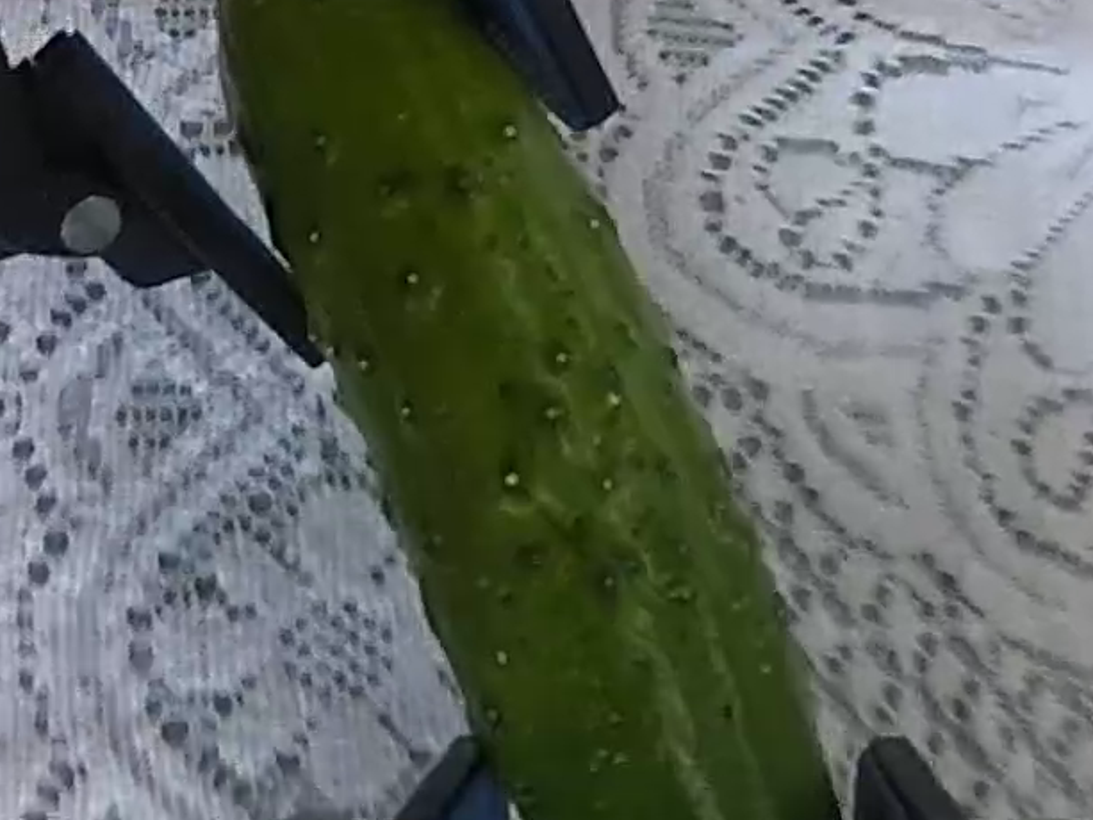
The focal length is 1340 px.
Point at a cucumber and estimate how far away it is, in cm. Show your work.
Position in the image: (580, 541)
Opposite edges: (409, 552), (707, 429)
Apparent size = sqrt((707 - 409)^2 + (552 - 429)^2) = 322 px
True size: about 3.3 cm
Distance from the camera = focal length * true size / apparent size = 1340 * 3.3 / 322 = 13.7 cm
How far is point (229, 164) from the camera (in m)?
0.212
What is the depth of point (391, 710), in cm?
19.9
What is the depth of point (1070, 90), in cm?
27.0
